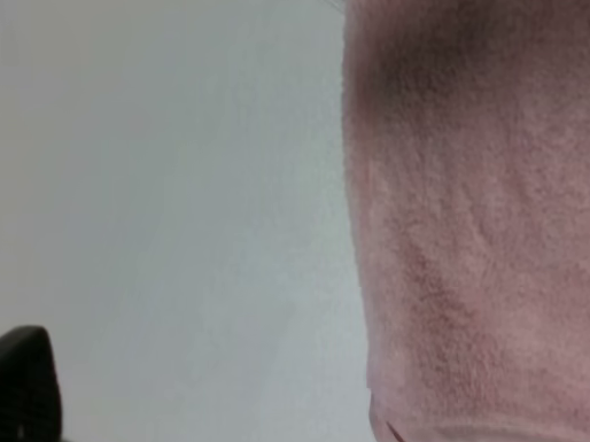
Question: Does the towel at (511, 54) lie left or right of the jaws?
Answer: right

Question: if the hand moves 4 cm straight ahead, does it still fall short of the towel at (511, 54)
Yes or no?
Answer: yes

